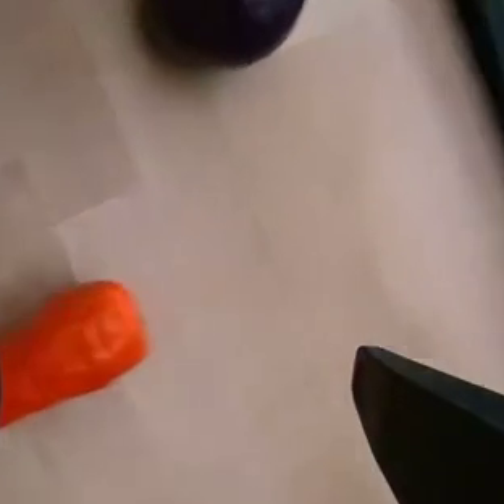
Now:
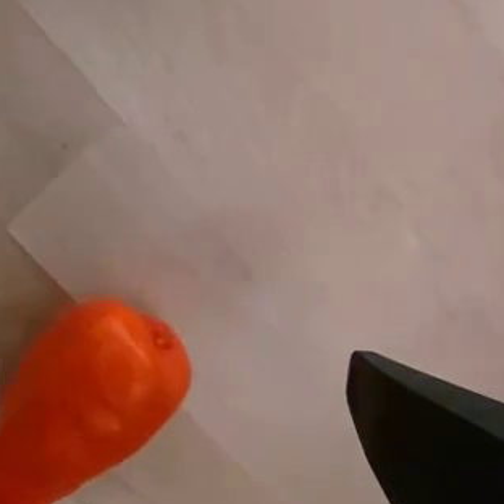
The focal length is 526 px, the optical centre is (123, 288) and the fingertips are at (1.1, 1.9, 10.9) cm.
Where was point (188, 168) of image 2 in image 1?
[174, 223]
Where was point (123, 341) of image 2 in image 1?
[120, 305]
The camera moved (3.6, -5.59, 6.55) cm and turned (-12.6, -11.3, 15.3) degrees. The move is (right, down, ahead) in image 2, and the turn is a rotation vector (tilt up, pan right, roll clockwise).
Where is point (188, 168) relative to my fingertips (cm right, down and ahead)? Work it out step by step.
In image 1: (174, 223)
Lens distortion: small
Corrected for the turn = (174, 223) rotated by (12.6, 11.3, -15.3) degrees = (250, 69)
Parallax in y = 69 − 168 = -99 px
Pixels from centre = 69 − 288 = -219 px
Depth = (focal length × move down − pixels from centre × move ahead) / parallax = (526 × (-5.59) − (-219) × 6.55) / (-99) = (-2940.34 − (-1434.45)) / (-99) = -1505.89 / (-99) = 15.2 cm
Right of the camera = (x − centre x) × depth / focal length = (188 − 123) × 15.2 / 526 = 1.9 cm
Down from the camera = (y − centre y) × depth / focal length = (168 − 288) × 15.2 / 526 = -3.5 cm
From the fingertips = (right, down, depth) − fingertips = (1.9, -3.5, 15.2) − (1.1, 1.9, 10.9) = (0.8, -5.4, 4.3) cm
Would closing now pinch that exact spot? no
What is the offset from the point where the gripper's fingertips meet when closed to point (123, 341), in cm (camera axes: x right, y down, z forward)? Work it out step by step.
In image 1: (120, 305)
Lens distortion: small
Corrected for the turn = (120, 305) rotated by (12.6, 11.3, -15.3) degrees = (214, 174)
Parallax in y = 174 − 341 = -167 px
Pixels from centre = 174 − 288 = -114 px
Depth = (focal length × move down − pixels from centre × move ahead) / parallax = (526 × (-5.59) − (-114) × 6.55) / (-167) = (-2940.34 − (-746.7)) / (-167) = -2193.64 / (-167) = 13.1 cm
Right of the camera = (x − centre x) × depth / focal length = (123 − 123) × 13.1 / 526 = 0.0 cm
Down from the camera = (y − centre y) × depth / focal length = (341 − 288) × 13.1 / 526 = 1.3 cm
From the fingertips = (right, down, depth) − fingertips = (0.0, 1.3, 13.1) − (1.1, 1.9, 10.9) = (-1.1, -0.6, 2.2) cm
Would closing now pinch that exact spot? no
